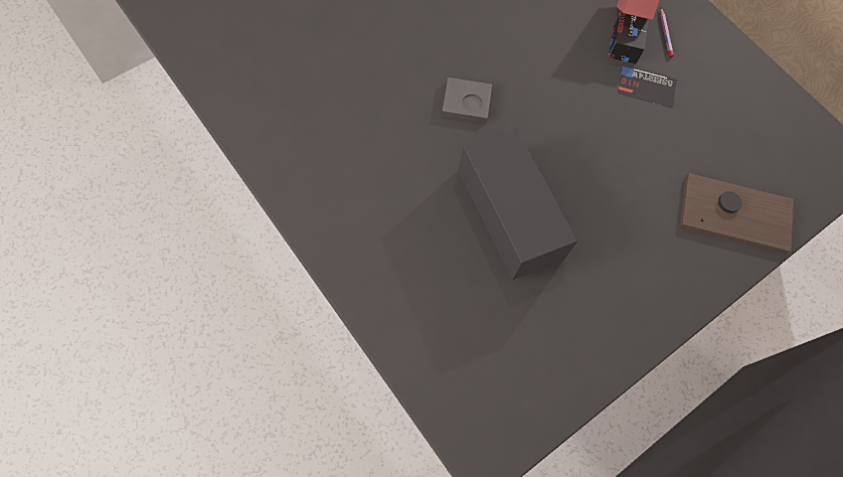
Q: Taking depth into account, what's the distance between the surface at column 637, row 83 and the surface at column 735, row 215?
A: about 24.8 centimetres
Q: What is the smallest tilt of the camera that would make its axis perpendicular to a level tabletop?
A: about 22 deg
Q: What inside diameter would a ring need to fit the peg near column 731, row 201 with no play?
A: about 3.1 centimetres
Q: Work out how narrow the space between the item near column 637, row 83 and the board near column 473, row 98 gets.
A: about 19.5 centimetres
